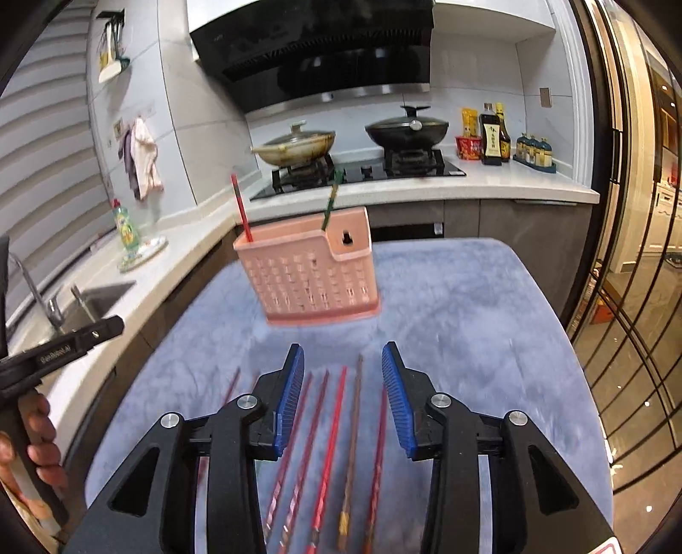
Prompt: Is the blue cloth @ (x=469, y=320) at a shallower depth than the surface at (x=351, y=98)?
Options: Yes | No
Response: Yes

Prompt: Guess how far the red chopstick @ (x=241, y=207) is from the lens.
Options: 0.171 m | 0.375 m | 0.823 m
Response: 0.375 m

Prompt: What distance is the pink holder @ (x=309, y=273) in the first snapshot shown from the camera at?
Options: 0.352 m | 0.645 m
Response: 0.352 m

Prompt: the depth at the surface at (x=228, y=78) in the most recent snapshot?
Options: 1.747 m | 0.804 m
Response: 0.804 m

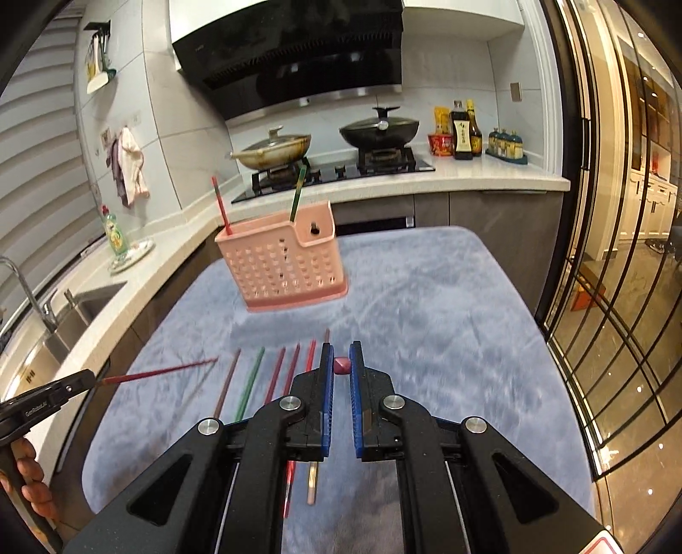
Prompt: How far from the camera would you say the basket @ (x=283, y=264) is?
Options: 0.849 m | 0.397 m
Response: 0.397 m

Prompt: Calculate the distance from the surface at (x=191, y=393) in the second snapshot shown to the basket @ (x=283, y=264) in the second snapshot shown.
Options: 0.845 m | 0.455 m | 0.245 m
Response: 0.245 m

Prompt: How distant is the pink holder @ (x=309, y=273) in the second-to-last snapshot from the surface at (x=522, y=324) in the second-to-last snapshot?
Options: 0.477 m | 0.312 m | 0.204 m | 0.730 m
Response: 0.312 m

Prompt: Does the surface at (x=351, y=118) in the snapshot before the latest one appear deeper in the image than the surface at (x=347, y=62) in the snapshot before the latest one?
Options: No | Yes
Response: Yes

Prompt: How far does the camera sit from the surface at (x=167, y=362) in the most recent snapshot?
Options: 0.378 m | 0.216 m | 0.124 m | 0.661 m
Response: 0.378 m

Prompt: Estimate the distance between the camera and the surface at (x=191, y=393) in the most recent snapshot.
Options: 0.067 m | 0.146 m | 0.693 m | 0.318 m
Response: 0.318 m

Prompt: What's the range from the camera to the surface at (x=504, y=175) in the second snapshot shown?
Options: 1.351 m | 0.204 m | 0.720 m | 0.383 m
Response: 0.720 m

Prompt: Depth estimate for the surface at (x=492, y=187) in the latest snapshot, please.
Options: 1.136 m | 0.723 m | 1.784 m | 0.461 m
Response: 0.723 m

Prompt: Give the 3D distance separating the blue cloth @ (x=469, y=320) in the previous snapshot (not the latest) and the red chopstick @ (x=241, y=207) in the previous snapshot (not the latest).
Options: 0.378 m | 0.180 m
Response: 0.378 m

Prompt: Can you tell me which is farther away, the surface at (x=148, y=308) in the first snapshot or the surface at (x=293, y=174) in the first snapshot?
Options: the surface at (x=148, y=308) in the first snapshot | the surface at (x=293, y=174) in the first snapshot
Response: the surface at (x=293, y=174) in the first snapshot

